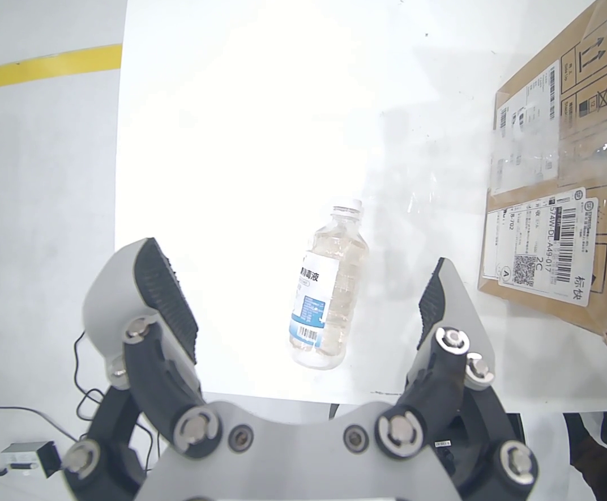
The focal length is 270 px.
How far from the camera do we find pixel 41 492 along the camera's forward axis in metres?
1.023

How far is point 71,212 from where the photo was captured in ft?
3.297

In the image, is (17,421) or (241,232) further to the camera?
(17,421)

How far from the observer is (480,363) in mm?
82

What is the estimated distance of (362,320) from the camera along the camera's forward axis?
33.6 centimetres

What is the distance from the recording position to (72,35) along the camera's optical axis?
1.004 m

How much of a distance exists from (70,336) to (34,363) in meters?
0.227

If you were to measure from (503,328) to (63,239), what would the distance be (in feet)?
4.509

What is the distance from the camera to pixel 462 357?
0.265 ft

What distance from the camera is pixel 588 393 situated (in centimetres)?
31.0

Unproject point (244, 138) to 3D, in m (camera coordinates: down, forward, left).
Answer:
(-0.143, 0.342, 0.076)

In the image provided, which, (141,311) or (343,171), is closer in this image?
(141,311)

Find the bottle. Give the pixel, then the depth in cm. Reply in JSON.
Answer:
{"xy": [340, 262], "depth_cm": 27.0}

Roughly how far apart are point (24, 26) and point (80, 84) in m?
0.474

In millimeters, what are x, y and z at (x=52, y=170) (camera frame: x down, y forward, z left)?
(-316, 1009, 999)

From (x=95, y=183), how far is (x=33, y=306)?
57.1cm

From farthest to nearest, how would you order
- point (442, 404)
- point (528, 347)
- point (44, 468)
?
point (44, 468), point (528, 347), point (442, 404)

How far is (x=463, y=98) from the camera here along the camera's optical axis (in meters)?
0.315
